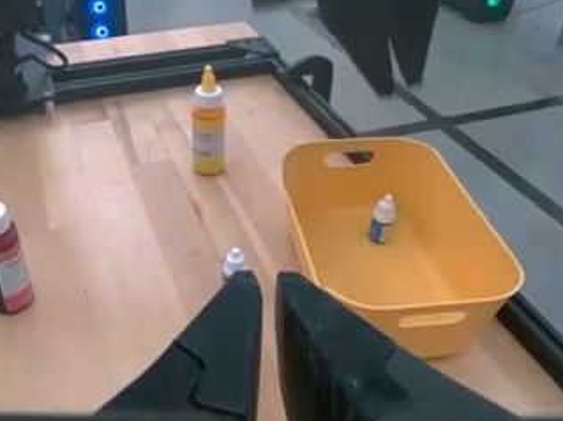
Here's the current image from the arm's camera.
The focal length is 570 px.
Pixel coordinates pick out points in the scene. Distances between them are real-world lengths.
Give an estimate of the distance between the spot at (292, 286) and the spot at (276, 187).
51.8 centimetres
What's the distance to the spot at (7, 307) from the camera position?
44.1 centimetres
please estimate depth for the spot at (470, 184)
214.2 centimetres
Checking: how far is the spot at (37, 113) from my camera right now?
69.6 centimetres
depth of the spot at (542, 140)
243.5 centimetres
